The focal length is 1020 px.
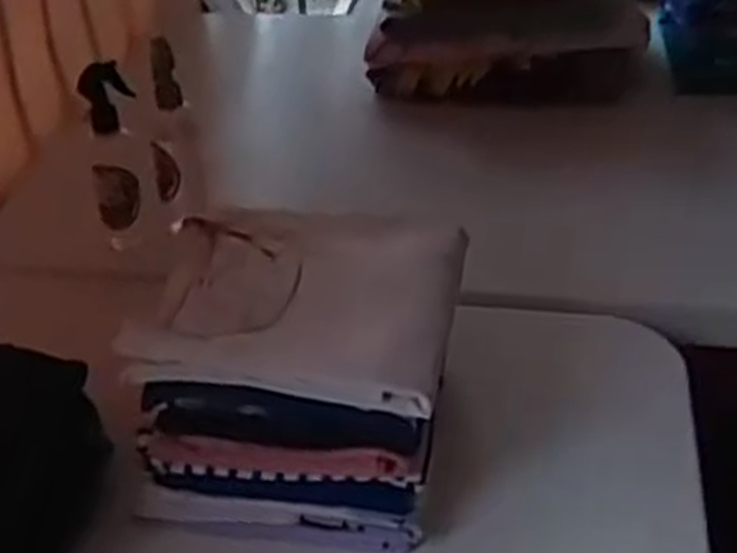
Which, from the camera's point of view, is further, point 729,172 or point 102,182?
point 729,172

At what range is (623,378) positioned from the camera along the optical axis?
883 mm

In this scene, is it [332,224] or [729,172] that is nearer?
[332,224]

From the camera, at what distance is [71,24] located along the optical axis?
4.370ft

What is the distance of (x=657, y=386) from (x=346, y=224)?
11.69 inches

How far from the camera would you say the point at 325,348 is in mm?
662

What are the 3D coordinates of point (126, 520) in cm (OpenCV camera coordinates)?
(-17.6, 17.8, 72.8)

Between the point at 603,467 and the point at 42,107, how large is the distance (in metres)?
0.83

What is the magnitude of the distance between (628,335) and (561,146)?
531 millimetres

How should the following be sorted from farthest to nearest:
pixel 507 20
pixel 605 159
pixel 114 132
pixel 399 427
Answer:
pixel 605 159
pixel 507 20
pixel 114 132
pixel 399 427

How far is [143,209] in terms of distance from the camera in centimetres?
107.2

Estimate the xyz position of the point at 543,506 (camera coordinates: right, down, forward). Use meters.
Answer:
(0.139, 0.184, 0.824)

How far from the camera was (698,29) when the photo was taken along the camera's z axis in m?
1.29

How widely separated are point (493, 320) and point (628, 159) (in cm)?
56.7

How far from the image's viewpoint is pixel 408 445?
26.85 inches

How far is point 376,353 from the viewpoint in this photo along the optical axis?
0.66 meters

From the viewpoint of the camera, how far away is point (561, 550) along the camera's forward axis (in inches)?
32.48

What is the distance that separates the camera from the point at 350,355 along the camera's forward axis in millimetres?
655

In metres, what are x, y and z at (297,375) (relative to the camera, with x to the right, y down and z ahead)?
(-0.046, 0.064, 0.656)

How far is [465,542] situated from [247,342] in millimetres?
261

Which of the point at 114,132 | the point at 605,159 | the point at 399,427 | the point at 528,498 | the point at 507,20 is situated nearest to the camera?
the point at 399,427

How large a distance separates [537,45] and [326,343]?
75.2 cm
